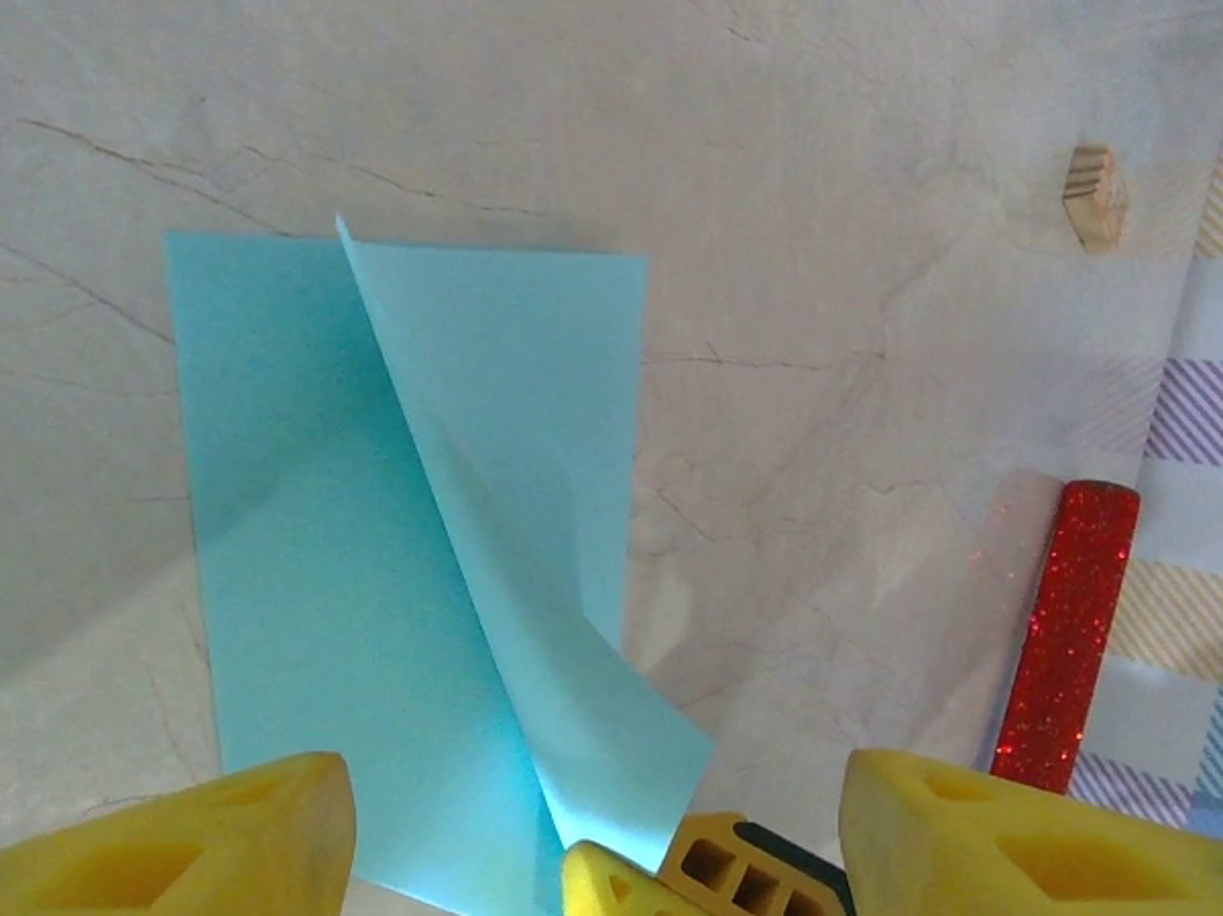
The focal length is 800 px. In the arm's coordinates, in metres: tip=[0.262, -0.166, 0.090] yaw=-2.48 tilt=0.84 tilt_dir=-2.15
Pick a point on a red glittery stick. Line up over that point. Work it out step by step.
Red glittery stick: at (1063, 650)
Where the gripper would land: (292, 630)
Error right in the picture ≈ 0.423 m
Error up in the picture ≈ -0.129 m
Picture right, in the arm's axes = (cos(yaw), sin(yaw)) = (cos(-2.48), sin(-2.48)) = (-0.789, -0.614)
Picture up, in the arm's axes = (-sin(yaw), cos(yaw)) = (0.614, -0.789)
Move = error right · picture right + error up · picture up = 0.423 · (-0.789, -0.614) + (-0.129) · (0.614, -0.789) = (-0.413, -0.158) m
Target = tip + move = (0.262, -0.166) + (-0.413, -0.158) = (-0.151, -0.324) m
Length of the move = √((-0.413)² + (-0.158)²) = 0.442 m
Lined up already (within 0.02 m)? 0.442 ≥ 0.02, so no
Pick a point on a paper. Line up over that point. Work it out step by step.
Paper: at (418, 636)
Where the gripper would land: (292, 630)
Error right in the picture ≈ 0.025 m
Error up in the picture ≈ -0.008 m
Picture right, in the arm's axes = (cos(yaw), sin(yaw)) = (cos(-2.48), sin(-2.48)) = (-0.789, -0.614)
Picture up, in the arm's axes = (-sin(yaw), cos(yaw)) = (0.614, -0.789)
Move = error right · picture right + error up · picture up = 0.025 · (-0.789, -0.614) + (-0.008) · (0.614, -0.789) = (-0.025, -0.009) m
Target = tip + move = (0.262, -0.166) + (-0.025, -0.009) = (0.237, -0.175) m
Length of the move = √((-0.025)² + (-0.009)²) = 0.027 m
Lined up already (within 0.02 m)? 0.027 ≥ 0.02, so no
